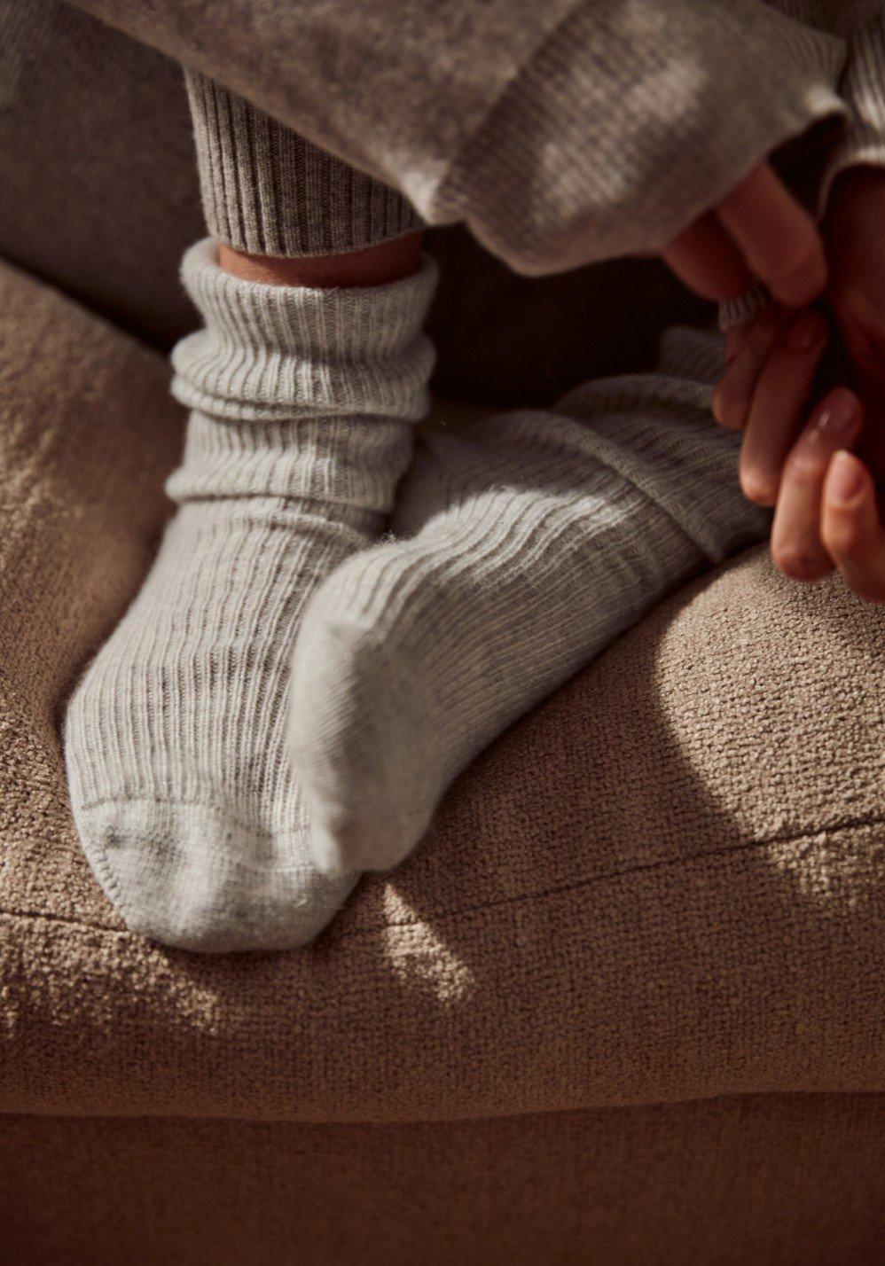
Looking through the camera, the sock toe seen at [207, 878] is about 20.3 inches away.
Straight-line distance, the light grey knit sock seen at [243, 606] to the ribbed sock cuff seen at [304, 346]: 3.9 inches.
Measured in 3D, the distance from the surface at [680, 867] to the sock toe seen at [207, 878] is 6.1 inches.
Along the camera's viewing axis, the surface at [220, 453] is 23.8 inches out.
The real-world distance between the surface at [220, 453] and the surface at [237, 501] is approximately 0.9 inches.
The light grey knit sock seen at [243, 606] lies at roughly 22.4 inches from the camera.
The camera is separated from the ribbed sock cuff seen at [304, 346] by 22.9 inches.
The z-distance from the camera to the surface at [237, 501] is 23.4 inches.
